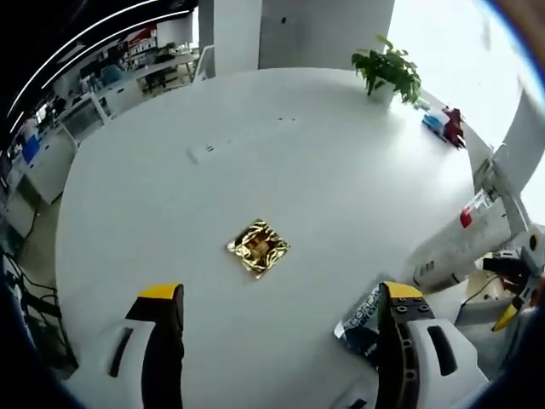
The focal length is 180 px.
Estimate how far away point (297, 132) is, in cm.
39.8
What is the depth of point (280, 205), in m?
0.273
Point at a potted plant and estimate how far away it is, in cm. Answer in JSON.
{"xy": [388, 74], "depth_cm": 52.2}
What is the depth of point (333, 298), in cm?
19.6
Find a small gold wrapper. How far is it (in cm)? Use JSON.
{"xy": [260, 247], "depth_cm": 23.1}
